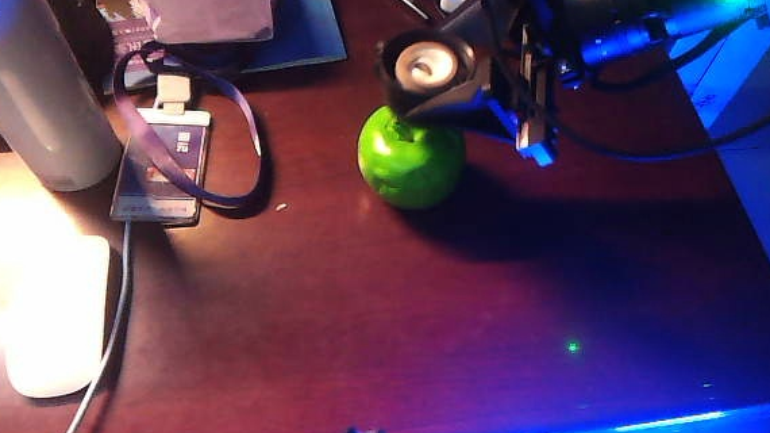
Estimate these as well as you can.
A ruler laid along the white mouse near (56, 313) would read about 11.2 centimeters.
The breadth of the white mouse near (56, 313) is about 6.9 centimeters.
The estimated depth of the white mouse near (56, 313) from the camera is 40.7 centimeters.
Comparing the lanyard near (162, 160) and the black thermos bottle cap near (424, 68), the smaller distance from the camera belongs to the black thermos bottle cap.
